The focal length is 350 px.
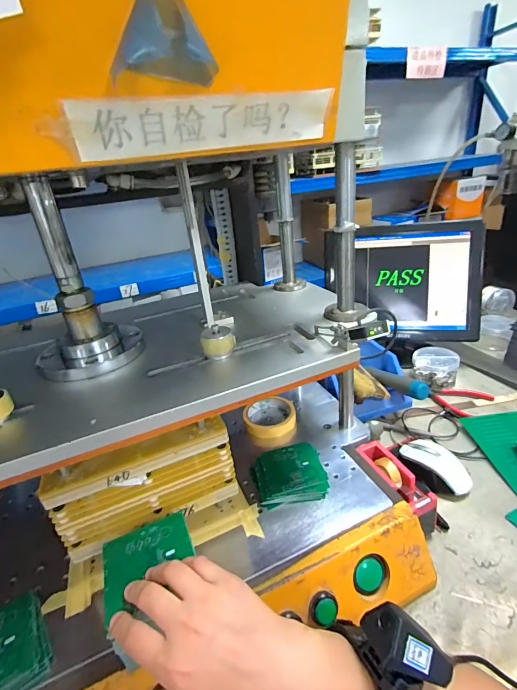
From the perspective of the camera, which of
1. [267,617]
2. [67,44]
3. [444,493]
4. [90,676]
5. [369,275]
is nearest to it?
[67,44]

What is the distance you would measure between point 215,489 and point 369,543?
19.4 centimetres

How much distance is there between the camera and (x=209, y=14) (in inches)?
9.73

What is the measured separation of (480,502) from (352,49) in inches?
24.11

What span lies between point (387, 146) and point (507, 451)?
7.456 feet

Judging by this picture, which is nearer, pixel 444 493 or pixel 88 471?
pixel 88 471

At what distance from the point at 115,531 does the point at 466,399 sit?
71.4 cm

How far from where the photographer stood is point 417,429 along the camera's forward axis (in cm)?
69.5

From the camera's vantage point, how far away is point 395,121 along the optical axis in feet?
7.012

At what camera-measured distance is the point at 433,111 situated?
2144 millimetres

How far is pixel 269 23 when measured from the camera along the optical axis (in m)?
0.266

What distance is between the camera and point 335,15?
273 millimetres

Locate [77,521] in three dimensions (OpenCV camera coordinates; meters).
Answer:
(-0.193, 0.189, 0.387)

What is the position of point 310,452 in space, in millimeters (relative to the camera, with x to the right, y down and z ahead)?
(79, 162, 539)

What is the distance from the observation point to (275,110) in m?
0.295

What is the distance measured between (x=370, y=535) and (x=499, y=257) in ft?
3.384

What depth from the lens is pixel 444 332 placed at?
838mm

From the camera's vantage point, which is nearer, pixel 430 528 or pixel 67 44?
pixel 67 44

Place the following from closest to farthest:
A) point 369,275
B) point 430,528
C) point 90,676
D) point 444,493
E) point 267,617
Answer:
point 267,617
point 90,676
point 430,528
point 444,493
point 369,275

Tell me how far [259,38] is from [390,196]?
217.2cm

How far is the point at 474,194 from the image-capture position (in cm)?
207.3

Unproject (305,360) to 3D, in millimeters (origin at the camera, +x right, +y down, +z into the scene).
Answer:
(54, 18, 413)

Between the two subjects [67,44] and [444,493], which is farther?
[444,493]
